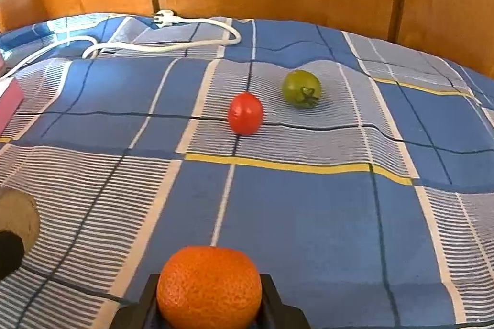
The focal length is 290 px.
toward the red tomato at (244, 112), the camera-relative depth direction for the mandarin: farther
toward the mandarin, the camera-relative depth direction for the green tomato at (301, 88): closer
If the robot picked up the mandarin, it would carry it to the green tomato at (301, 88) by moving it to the right in the frame.
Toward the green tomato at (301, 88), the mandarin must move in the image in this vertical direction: up.
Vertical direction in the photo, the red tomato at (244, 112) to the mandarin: down.
